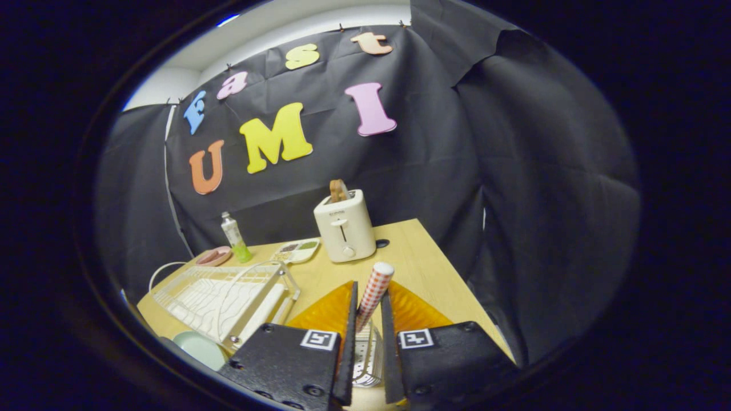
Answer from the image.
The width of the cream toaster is 4.9 inches.
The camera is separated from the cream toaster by 16.2 inches.
